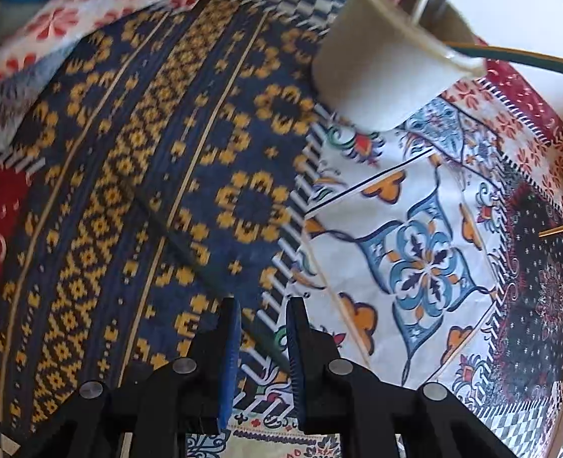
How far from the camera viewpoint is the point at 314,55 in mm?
212

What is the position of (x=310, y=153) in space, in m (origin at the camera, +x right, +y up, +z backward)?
(0.019, 0.047, -0.189)

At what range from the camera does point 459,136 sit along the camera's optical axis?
9.49 inches

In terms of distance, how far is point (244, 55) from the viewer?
193 mm

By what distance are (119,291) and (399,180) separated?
0.191 metres

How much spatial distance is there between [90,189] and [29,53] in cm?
10.3

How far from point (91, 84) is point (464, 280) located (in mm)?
302

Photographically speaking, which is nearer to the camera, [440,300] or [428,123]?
[440,300]

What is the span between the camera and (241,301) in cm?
15.7

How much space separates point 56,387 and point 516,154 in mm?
463

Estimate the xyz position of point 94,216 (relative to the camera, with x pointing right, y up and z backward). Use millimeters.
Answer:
(-100, 7, -143)

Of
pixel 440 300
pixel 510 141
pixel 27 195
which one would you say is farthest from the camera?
pixel 510 141

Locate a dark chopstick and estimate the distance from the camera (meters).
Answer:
[186,248], 0.154 meters

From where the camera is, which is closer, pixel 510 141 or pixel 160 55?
pixel 160 55

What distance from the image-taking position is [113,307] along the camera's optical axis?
13.6cm

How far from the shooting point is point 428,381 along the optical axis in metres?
0.181

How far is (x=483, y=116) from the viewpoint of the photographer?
272mm

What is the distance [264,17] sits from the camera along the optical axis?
0.208 m

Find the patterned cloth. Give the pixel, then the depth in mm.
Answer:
[166, 188], 158 mm
